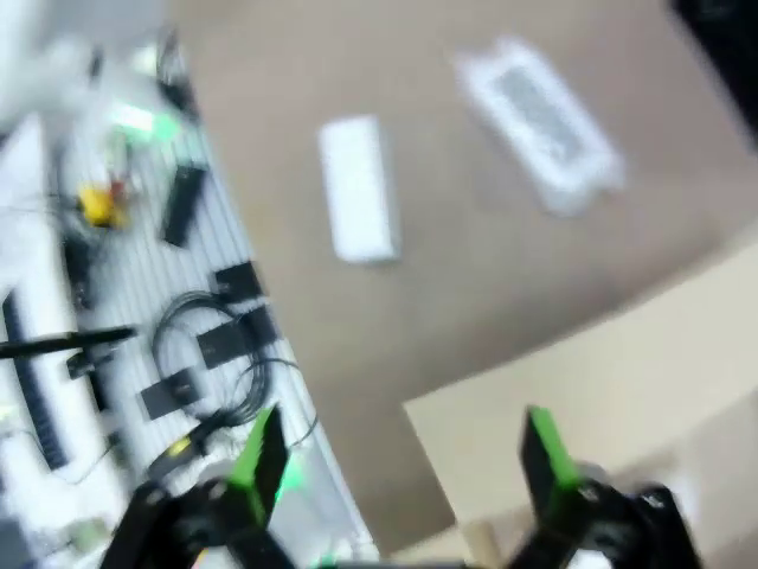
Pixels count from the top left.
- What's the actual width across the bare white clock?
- 2.5 in
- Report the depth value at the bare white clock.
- 15.0 in
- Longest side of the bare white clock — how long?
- 5.5 in
